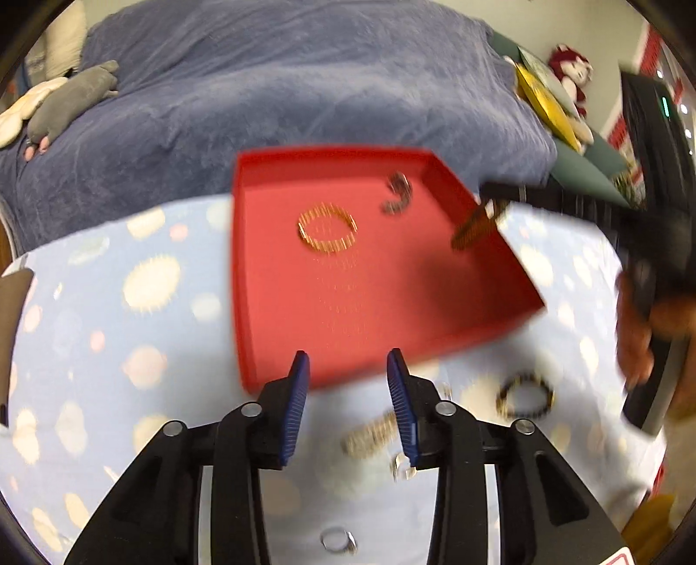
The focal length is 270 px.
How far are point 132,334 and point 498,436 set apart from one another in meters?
0.249

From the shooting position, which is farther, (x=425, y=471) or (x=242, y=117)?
(x=242, y=117)

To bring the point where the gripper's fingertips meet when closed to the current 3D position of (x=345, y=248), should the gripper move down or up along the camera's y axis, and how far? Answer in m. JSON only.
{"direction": "up", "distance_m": 0.076}

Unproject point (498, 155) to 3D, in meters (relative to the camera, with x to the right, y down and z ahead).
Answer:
(0.524, -0.483, 0.758)

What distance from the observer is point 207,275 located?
213mm

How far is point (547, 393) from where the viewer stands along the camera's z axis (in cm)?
20.0

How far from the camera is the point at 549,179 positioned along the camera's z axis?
85.8 cm

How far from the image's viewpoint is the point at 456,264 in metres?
0.265

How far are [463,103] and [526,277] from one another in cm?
83.2

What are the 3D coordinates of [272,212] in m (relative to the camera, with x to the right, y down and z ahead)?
(-0.081, -0.083, 0.265)

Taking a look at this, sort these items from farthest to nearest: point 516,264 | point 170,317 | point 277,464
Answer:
point 516,264, point 170,317, point 277,464

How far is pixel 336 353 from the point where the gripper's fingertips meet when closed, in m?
0.067

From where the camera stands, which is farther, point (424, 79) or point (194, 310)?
point (424, 79)

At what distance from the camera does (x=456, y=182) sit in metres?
0.276

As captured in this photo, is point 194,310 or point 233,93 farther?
point 233,93

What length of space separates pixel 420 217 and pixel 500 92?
114.9cm

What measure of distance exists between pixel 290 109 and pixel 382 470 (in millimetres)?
705

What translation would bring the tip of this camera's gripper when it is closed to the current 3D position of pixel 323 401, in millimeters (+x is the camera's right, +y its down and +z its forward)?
(-18, 40, 44)

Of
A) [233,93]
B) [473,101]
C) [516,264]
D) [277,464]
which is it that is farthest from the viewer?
[473,101]

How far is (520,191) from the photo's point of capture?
0.433ft

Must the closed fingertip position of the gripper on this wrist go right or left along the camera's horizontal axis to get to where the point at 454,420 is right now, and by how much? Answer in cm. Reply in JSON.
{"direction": "right", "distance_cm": 3.1}

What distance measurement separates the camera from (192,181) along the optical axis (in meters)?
0.575

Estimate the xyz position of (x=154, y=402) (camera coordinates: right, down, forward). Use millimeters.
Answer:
(-142, 80, 146)

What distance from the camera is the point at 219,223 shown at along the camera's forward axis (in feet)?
0.818

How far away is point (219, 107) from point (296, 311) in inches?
23.66

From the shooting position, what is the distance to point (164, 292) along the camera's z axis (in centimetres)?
19.5

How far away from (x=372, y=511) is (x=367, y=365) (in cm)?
10.6
